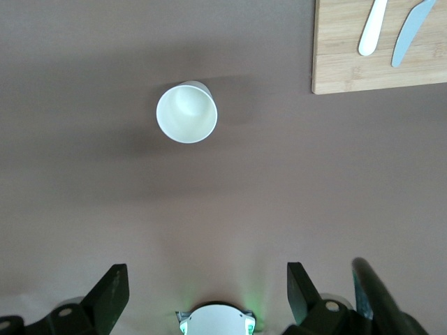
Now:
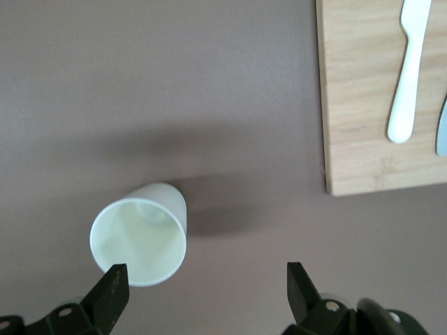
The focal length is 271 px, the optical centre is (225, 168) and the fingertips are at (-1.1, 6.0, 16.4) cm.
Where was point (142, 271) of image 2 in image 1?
[185, 136]
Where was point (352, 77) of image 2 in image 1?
[338, 2]
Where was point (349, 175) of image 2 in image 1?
[328, 79]
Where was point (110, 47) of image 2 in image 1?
out of view
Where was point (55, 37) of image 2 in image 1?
out of view
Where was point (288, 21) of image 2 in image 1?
out of view
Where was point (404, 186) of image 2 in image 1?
[365, 89]
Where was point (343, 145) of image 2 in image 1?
[326, 56]
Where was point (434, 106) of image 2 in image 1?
[395, 28]
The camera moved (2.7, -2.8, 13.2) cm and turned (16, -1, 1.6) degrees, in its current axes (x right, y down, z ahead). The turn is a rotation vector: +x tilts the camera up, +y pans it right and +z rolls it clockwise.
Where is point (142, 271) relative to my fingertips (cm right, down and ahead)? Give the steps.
Same point in image 1: (185, 136)
Lens distortion: small
With the camera's turn undone = (185, 136) rotated by (-16, 1, -1.6) degrees = (190, 213)
Shift in y = 213 - 271 = -58 px
Pixels from centre = 213 - 168 = 45 px
Depth = (focal length × move down - pixels from centre × move ahead) / shift = (271 × (-2.8) - 45 × 13.2) / (-58) = (-758.8 - 594) / (-58) = -1352.8 / (-58) = 23.3 cm
Right of the camera = (x - centre x) × depth / focal length = (142 - 225) × 23.3 / 271 = -7.1 cm
Down from the camera = (y - centre y) × depth / focal length = (271 - 168) × 23.3 / 271 = 8.9 cm
From the fingertips = (right, down, depth) - fingertips = (-7.1, 8.9, 23.3) - (-1.1, 6.0, 16.4) = (-6.0, 2.9, 6.9) cm
Between the fingers? no
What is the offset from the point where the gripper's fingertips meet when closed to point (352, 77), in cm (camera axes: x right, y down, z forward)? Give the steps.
Same point in image 1: (338, 2)
Lens distortion: small
With the camera's turn undone = (338, 2) rotated by (-16, 1, -1.6) degrees = (327, 89)
Shift in x = 327 - 352 = -25 px
Pixels from centre = 327 - 225 = 102 px
Depth = (focal length × move right - pixels from centre × move ahead) / shift = (271 × 2.7 - 102 × 13.2) / (-25) = (731.7 - 1346.4) / (-25) = -614.7 / (-25) = 24.6 cm
Right of the camera ≈ 11.7 cm
Down from the camera ≈ -8.4 cm
From the fingertips = (right, down, depth) - fingertips = (11.7, -8.4, 24.6) - (-1.1, 6.0, 16.4) = (12.8, -14.4, 8.2) cm
Between the fingers? no
